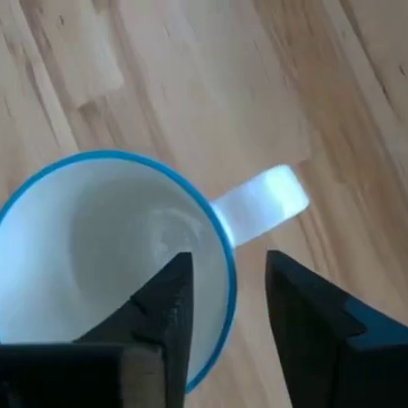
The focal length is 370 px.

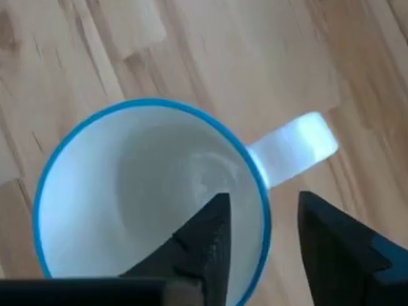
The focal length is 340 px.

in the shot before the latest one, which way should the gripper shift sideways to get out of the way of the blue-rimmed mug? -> right
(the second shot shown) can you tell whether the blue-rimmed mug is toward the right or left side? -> left
